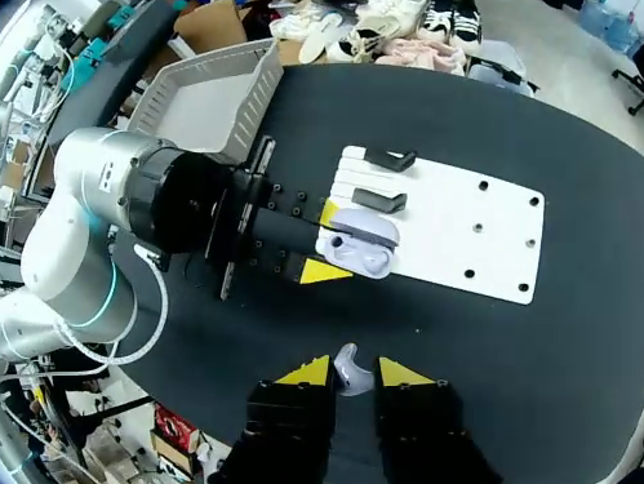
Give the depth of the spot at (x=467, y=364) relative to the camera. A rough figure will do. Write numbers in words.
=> Two hundred eighty-nine millimetres
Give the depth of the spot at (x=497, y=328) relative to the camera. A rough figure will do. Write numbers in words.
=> Two hundred eighty-six millimetres
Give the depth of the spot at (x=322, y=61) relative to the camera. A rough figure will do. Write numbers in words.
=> Seven hundred twenty-nine millimetres
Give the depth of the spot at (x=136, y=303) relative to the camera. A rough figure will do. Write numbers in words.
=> Two hundred ninety-eight millimetres
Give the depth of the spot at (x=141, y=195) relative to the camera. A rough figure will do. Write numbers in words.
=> One hundred thirty-eight millimetres
